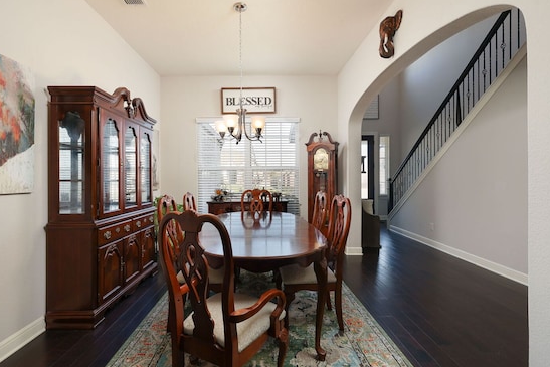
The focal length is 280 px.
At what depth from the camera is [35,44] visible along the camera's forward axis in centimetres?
219

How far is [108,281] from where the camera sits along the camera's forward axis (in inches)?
99.5

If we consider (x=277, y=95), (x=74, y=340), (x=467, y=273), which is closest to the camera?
(x=74, y=340)

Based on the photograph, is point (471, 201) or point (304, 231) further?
point (471, 201)

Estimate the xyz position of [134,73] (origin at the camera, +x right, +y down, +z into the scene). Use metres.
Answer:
(-2.09, -1.62, 3.99)

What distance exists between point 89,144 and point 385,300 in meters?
3.20

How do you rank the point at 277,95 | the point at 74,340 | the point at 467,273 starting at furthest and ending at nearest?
the point at 277,95 > the point at 467,273 > the point at 74,340

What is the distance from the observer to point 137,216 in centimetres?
311

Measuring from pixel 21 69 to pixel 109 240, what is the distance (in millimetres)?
1546

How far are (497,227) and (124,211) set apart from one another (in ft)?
14.9

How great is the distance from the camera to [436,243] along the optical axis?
4.87 meters

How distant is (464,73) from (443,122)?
0.91 meters

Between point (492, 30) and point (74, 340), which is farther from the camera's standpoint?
point (492, 30)

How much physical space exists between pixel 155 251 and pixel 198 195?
1.57 meters

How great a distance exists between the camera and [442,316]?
8.35ft

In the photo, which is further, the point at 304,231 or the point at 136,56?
the point at 136,56

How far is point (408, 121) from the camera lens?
7232mm

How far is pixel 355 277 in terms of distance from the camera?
3.53m

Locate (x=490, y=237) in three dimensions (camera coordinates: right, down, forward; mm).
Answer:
(2832, 714, 3770)

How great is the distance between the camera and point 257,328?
4.87 ft

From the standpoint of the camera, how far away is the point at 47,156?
2.30 meters

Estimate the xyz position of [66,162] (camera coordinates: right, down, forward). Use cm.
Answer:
(-185, -19, 238)

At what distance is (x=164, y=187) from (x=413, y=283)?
166 inches
